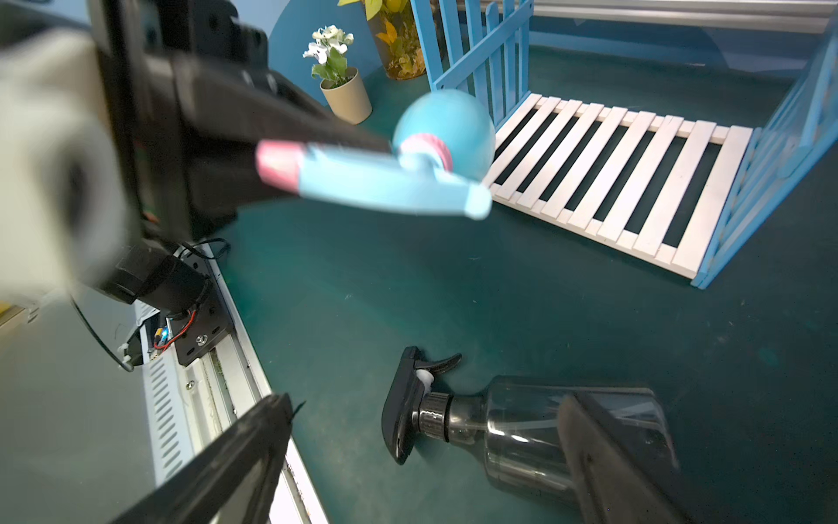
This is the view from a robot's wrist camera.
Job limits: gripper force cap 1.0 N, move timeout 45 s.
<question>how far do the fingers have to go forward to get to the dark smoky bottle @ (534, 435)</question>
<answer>5.8 centimetres</answer>
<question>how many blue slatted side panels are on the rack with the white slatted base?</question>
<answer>There are two blue side panels.</answer>
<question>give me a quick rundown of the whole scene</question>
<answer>A dark green tabletop holds a smoky spray bottle lying on its side and a rack with white slats and blue sides. Up close, a black robot arm or gripper is in view along with a light blue and pink object, with a light blue ball shape just behind it. A small potted plant with white flowers and a glass container with yellow contents sit at the back.</answer>
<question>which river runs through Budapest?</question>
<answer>The Danube</answer>
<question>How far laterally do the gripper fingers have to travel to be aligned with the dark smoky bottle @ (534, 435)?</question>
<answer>7.4 centimetres to the right</answer>
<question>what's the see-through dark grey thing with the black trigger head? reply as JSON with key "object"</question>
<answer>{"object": "spray bottle"}</answer>
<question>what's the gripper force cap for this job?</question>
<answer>The gripper force cap is 1.0 N.</answer>
